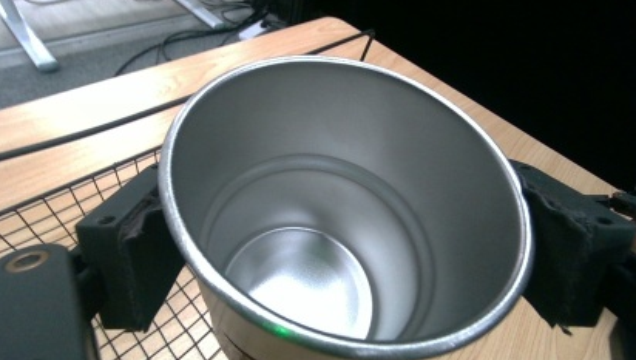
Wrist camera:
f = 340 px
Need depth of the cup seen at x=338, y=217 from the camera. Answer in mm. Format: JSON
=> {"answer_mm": 122}
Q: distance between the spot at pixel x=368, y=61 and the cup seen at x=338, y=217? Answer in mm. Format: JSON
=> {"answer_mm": 437}
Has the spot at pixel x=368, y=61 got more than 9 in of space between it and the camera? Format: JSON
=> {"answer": true}
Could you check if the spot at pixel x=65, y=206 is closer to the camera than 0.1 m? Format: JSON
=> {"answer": false}
